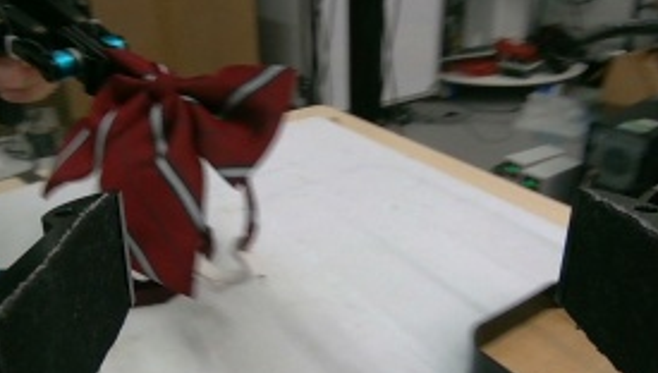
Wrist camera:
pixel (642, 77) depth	235.3 centimetres.
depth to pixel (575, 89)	295.1 centimetres.
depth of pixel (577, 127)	244.2 centimetres.
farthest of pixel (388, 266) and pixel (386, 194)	Pixel (386, 194).
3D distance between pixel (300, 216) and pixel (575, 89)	287.4 centimetres.
